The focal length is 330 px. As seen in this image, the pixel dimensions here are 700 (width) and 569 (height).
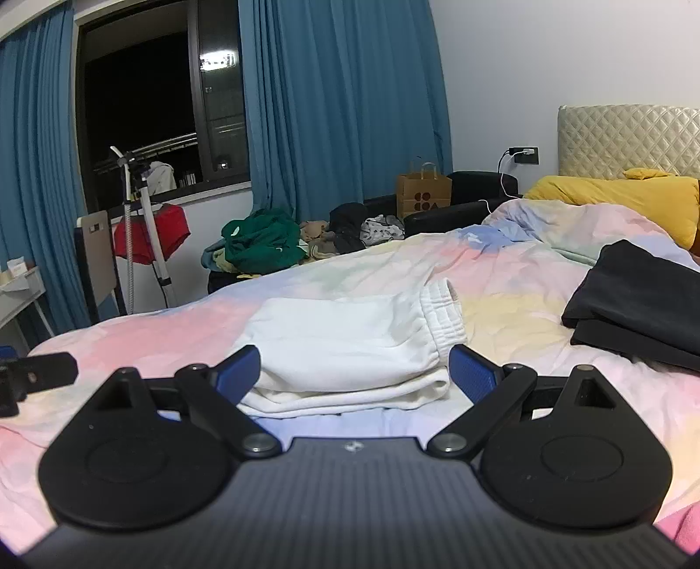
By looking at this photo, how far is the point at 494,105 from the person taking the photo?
5.353 ft

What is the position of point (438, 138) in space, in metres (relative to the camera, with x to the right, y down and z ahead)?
(0.582, -0.987, 2.163)

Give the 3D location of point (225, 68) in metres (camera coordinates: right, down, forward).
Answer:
(-0.846, -1.325, 1.665)

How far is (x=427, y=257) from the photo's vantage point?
2.767 feet

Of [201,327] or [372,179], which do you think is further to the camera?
[372,179]

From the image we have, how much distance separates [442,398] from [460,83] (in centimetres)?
214.1

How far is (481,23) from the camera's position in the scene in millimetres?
1438

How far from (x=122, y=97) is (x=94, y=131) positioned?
30.2 centimetres

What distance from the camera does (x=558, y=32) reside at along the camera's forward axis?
0.989m

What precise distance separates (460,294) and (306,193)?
57.70 inches

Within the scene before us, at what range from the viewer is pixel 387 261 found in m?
0.837

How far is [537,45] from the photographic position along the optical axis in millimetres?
1145

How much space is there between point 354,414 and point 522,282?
465 mm

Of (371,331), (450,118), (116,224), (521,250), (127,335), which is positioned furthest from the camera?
(450,118)

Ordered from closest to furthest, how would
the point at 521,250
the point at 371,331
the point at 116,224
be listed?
the point at 371,331 → the point at 521,250 → the point at 116,224

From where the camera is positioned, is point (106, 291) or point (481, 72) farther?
point (481, 72)

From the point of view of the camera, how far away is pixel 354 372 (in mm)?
369

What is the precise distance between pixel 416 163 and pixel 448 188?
1.277 feet

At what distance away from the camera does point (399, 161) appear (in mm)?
2082

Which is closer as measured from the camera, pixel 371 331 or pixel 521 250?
pixel 371 331

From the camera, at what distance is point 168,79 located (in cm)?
158.9

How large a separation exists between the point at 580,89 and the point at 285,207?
1.720m

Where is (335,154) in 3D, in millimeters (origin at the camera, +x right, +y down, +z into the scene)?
(-136, -747, 1928)
